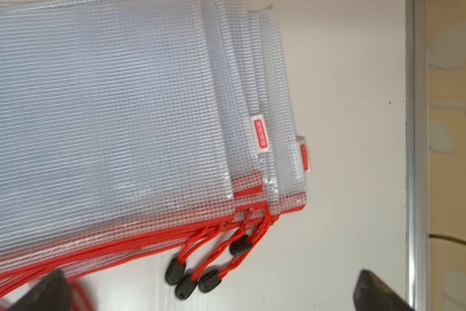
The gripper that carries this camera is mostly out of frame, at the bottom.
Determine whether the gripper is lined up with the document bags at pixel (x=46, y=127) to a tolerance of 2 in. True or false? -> False
